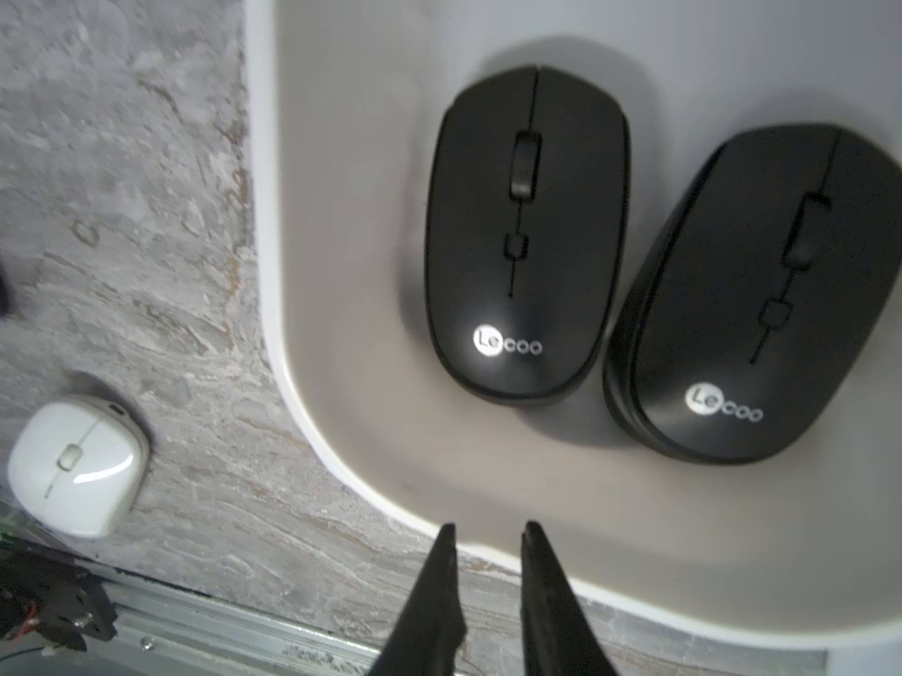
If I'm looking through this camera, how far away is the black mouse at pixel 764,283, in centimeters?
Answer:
9.1 cm
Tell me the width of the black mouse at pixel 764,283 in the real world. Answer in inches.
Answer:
2.3 in
